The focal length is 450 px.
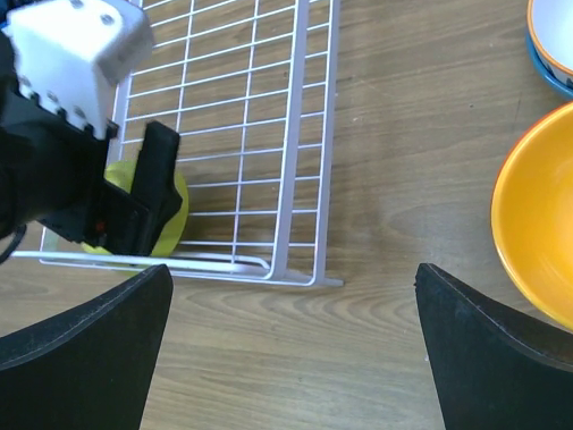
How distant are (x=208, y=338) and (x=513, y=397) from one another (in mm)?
383

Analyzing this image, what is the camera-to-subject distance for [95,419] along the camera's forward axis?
0.10 m

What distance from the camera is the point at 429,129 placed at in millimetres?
349

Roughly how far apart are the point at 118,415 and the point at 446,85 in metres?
0.33

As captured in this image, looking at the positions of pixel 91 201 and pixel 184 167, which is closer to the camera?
pixel 91 201

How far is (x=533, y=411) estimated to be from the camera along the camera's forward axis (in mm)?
69

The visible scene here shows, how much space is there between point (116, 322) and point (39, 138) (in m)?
0.18

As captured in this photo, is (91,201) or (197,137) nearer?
(91,201)

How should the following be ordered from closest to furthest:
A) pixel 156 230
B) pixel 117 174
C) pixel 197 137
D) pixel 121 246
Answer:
pixel 121 246, pixel 156 230, pixel 117 174, pixel 197 137

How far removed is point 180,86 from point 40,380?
18.71 inches

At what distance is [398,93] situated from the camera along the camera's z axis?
1.211 feet

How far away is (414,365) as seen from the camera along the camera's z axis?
12.70 inches

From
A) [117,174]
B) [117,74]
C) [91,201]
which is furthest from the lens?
[117,174]

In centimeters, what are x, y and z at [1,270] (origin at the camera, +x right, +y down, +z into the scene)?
(-41.2, 8.1, 66.0)

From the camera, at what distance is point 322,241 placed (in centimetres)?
33.0

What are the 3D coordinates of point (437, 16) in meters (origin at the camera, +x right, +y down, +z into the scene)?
(0.125, -0.165, 0.362)

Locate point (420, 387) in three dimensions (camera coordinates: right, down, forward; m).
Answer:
(0.098, 0.125, 0.318)

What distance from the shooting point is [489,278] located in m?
0.30

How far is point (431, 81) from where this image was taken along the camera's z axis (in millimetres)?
355

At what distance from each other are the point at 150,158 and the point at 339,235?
16.9 centimetres

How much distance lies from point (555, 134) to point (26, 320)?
0.64 m

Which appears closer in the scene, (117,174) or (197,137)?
(117,174)

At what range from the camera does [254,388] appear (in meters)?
0.39
